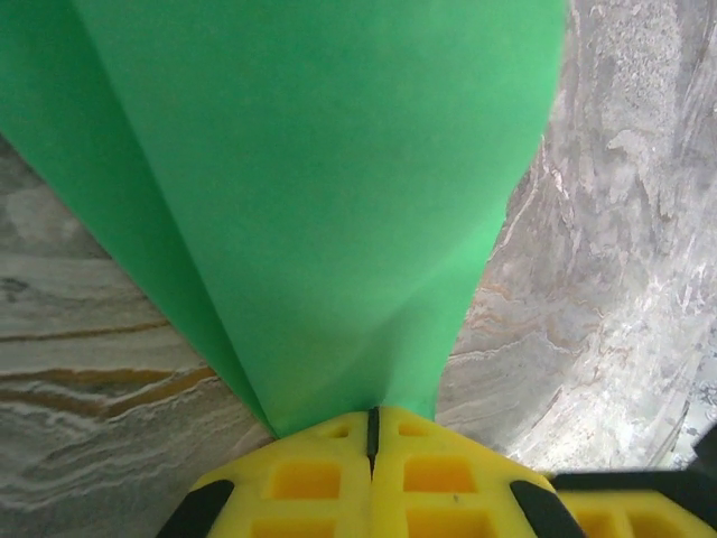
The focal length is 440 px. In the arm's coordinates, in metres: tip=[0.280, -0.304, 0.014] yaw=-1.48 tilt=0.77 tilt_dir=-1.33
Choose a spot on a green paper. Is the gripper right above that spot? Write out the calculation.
Green paper: pixel (297, 168)
Going straight down, the gripper lands at: (362, 429)
Offset right in the image ≈ -0.015 m
Offset up in the image ≈ 0.057 m
Image right, in the arm's axes = (cos(yaw), sin(yaw)) = (cos(-1.48), sin(-1.48)) = (0.091, -0.996)
Image up, in the arm's axes = (-sin(yaw), cos(yaw)) = (0.996, 0.091)
Move = offset right · image right + offset up · image up = -0.015 · (0.091, -0.996) + 0.057 · (0.996, 0.091) = (0.055, 0.020) m
New position = tip + move = (0.280, -0.304) + (0.055, 0.020) = (0.335, -0.284) m
Length of the move = √(0.055² + 0.020²) = 0.059 m
Lined up (within 0.02 m)? 0.059 ≥ 0.02, so no
